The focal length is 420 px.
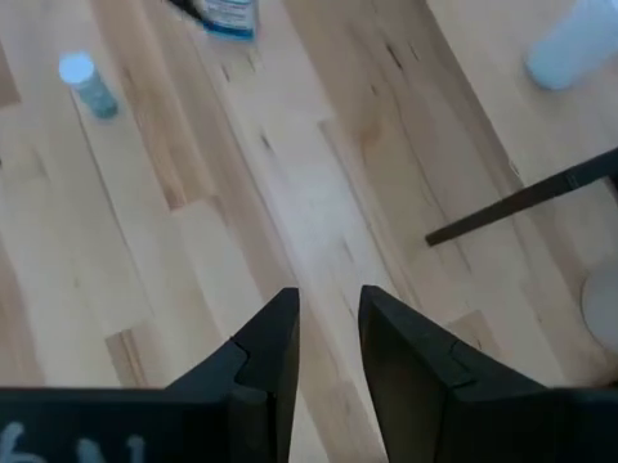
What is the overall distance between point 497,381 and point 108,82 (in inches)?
16.24

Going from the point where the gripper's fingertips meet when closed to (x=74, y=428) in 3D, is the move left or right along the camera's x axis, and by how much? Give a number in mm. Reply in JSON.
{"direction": "left", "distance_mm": 26}

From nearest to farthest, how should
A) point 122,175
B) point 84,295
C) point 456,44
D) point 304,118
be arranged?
1. point 456,44
2. point 84,295
3. point 122,175
4. point 304,118

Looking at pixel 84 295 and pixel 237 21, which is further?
pixel 237 21

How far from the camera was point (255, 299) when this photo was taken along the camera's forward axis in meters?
0.353

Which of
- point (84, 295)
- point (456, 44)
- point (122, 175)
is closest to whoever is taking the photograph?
point (456, 44)

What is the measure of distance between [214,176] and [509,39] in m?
0.244

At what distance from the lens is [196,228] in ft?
1.180

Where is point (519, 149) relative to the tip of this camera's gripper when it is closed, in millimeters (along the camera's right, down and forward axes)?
(114, -66, 135)

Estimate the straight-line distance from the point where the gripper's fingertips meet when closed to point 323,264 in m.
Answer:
0.257

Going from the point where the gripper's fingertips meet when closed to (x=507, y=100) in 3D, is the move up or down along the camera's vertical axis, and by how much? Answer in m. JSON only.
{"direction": "up", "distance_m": 0.096}

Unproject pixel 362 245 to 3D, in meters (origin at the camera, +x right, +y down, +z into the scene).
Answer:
(0.047, 0.012, 0.373)

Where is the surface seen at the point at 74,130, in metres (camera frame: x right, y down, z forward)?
(-0.211, -0.091, 0.364)

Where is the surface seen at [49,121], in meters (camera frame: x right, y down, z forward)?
(-0.233, -0.099, 0.363)

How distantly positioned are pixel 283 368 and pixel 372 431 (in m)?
0.310

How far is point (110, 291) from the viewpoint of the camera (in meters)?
0.340

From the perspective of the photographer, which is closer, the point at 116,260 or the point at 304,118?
the point at 116,260

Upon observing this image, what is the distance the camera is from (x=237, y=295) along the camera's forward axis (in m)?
0.352

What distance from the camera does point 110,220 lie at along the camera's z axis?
0.352m

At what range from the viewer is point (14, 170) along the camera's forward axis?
0.351 m

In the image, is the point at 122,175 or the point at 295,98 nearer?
the point at 122,175

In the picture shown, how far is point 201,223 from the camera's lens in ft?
1.184

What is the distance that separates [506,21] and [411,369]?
0.861 feet

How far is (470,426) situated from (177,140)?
1.198ft

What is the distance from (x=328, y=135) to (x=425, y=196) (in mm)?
105

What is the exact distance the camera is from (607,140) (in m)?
0.251

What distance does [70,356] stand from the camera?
327 mm
